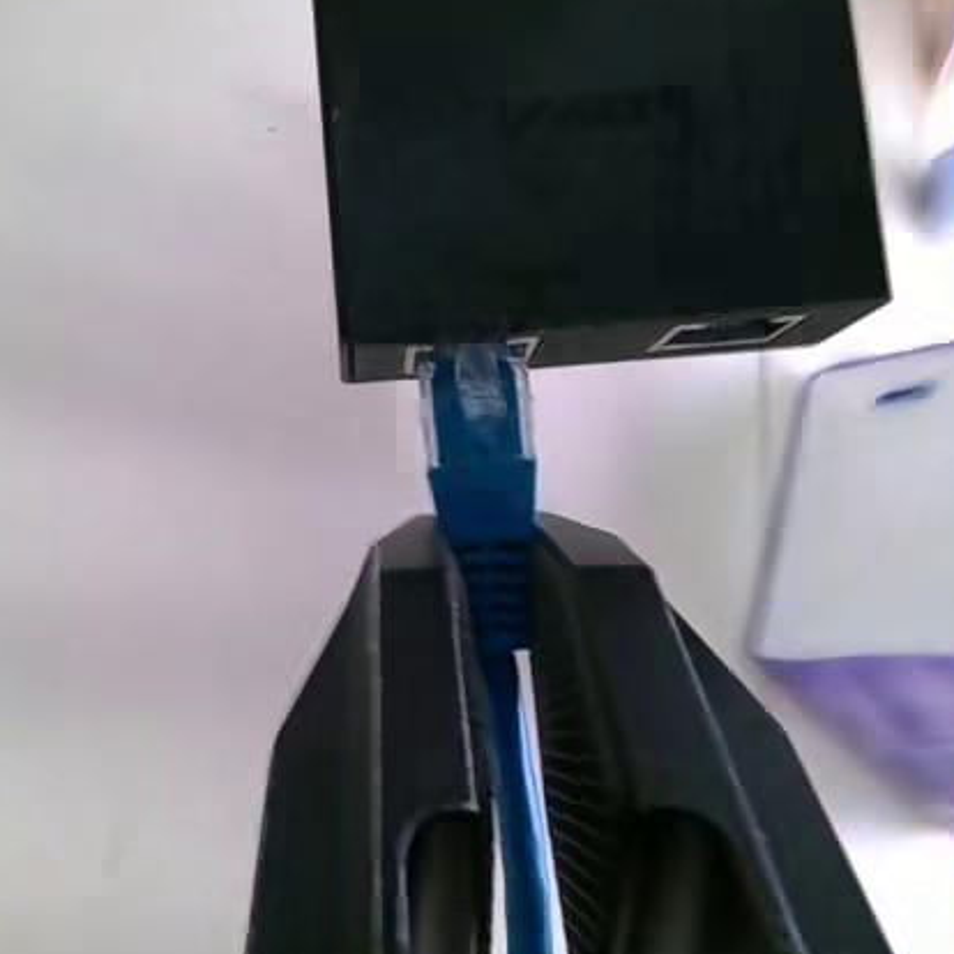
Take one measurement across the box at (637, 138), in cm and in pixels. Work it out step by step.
True size ~ 5.1 cm
Edges: (326, 162), (864, 122)
Apparent size = sqrt((864 - 326)**2 + (162 - 122)**2) = 539 px
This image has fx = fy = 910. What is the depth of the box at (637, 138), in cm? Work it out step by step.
Depth = focal length * true size / apparent size = 910 * 5.1 / 539 = 8.6 cm
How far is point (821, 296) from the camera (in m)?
0.084
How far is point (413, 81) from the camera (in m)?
0.085
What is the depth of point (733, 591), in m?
0.230
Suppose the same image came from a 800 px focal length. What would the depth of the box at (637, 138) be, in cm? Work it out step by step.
Depth = focal length * true size / apparent size = 800 * 5.1 / 539 = 7.6 cm
